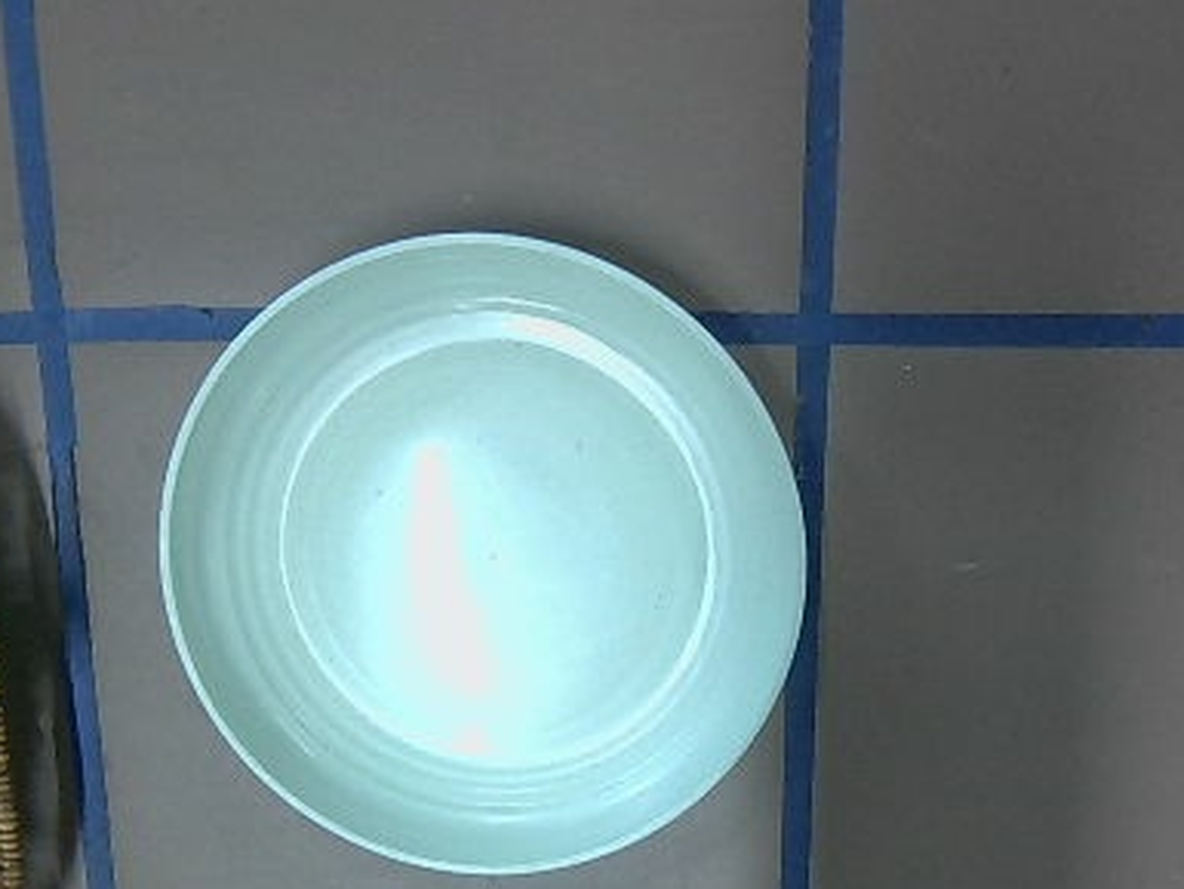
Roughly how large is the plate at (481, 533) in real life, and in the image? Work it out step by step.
True size: about 19.5 cm
Edge pixels: (161, 553), (804, 553)
Size in the image = 804 - 161 = 643 px
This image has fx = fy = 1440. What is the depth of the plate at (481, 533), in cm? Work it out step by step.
Depth = focal length * true size / size in the image = 1440 * 19.5 / 643 = 43.7 cm
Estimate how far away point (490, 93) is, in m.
0.427
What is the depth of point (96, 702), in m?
0.479
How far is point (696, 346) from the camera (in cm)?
42.1
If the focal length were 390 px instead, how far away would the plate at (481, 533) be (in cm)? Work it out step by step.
Depth = focal length * true size / size in the image = 390 * 19.5 / 643 = 11.8 cm
